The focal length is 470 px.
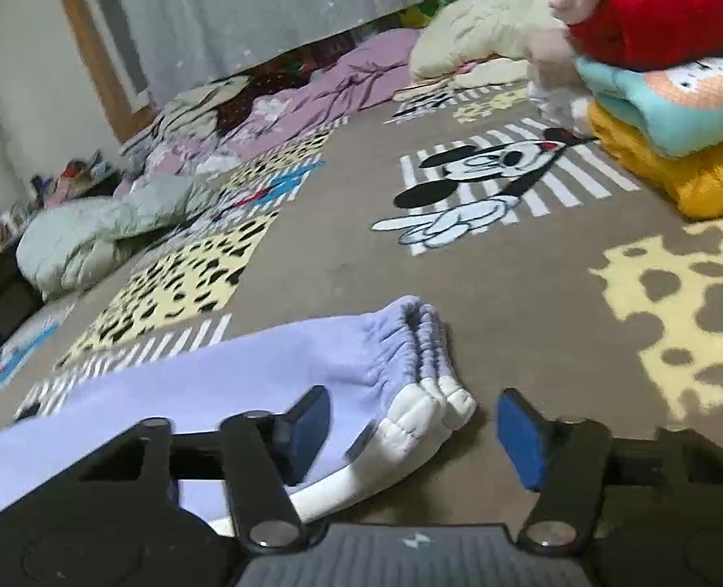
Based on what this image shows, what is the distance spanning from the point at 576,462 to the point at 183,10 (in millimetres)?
1922

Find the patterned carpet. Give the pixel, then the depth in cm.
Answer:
[545,301], 23.8 cm

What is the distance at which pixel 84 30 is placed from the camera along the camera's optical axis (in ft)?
5.22

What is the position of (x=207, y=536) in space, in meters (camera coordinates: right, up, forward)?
(-0.021, -0.032, 0.055)

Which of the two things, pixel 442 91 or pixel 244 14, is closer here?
pixel 442 91

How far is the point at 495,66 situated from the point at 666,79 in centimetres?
75.7

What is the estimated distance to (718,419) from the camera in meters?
0.13

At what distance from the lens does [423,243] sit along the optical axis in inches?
14.17

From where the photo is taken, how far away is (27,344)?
0.74m

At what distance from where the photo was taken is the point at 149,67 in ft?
5.28

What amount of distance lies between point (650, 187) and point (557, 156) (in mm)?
123

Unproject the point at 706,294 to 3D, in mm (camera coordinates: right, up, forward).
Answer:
(163, -1, 181)

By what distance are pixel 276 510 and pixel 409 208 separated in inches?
15.50

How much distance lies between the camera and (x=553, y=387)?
0.611 feet

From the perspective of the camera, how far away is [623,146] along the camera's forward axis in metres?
0.30

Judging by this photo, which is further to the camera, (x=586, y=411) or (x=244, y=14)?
(x=244, y=14)

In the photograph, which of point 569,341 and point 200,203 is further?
point 200,203

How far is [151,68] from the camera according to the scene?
1610 mm
